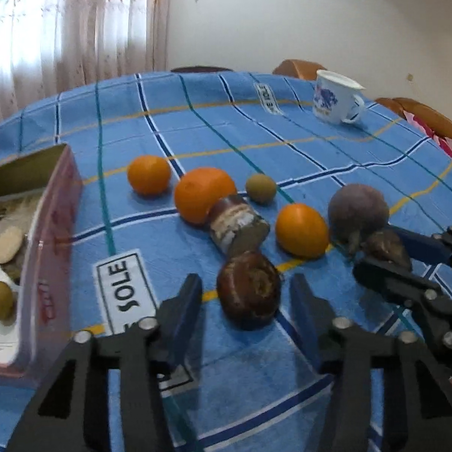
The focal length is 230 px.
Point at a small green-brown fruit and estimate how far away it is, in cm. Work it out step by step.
Location: (260, 188)
Opposite edges: (245, 185), (276, 193)
Apparent size = √((276 − 245)² + (193 − 185)²) = 32 px
Real size ≈ 2.7 cm
Distance = focal length × real size / apparent size = 230 × 2.7 / 32 = 19.4 cm
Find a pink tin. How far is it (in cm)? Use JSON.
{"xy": [54, 228], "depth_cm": 11.1}
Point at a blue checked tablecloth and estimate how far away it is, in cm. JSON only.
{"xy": [290, 145], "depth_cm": 28.6}
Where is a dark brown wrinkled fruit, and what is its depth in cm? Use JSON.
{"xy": [249, 289], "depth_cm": 11.0}
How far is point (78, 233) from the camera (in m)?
0.145
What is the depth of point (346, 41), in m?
1.723
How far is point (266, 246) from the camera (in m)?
0.163
